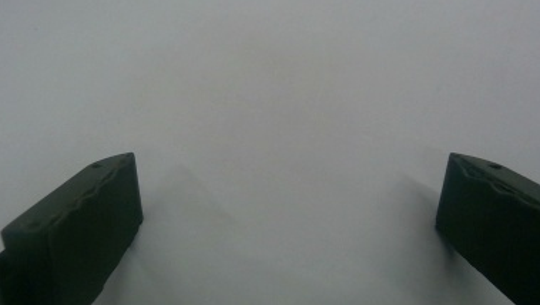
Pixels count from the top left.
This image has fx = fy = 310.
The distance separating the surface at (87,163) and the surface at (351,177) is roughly 90 millimetres.
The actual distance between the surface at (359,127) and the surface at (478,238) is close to 51 millimetres.
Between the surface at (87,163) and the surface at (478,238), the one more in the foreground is the surface at (478,238).
